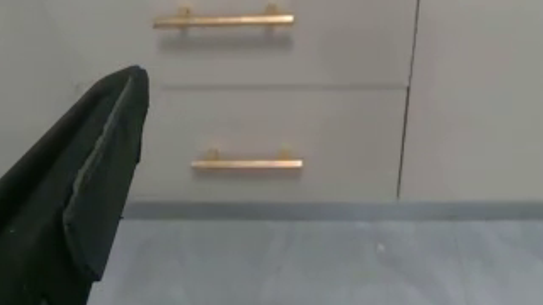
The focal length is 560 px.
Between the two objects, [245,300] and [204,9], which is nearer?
[204,9]

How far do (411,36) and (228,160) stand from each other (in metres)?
0.296

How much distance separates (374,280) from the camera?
0.801m

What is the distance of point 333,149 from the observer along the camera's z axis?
2.285 ft

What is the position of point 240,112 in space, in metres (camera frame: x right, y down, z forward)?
(-0.037, -0.049, 0.664)

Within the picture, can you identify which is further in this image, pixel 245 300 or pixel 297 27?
pixel 245 300

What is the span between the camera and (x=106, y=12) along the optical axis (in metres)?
0.575

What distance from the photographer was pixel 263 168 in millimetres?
733

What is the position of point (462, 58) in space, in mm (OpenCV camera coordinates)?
(204, -101, 572)

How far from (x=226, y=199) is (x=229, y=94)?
201 millimetres

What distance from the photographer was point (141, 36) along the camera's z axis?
1.947 feet

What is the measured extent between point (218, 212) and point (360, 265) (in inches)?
9.37

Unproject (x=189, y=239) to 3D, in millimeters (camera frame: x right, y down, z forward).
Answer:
(-124, 131, 878)

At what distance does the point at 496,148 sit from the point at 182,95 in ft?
1.275

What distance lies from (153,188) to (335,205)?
0.886 feet

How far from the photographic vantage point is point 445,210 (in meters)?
0.849

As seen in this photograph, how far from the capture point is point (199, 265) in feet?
2.785

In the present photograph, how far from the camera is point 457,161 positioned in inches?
27.36

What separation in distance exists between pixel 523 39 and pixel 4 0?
0.540m

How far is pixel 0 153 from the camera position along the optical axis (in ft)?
2.513
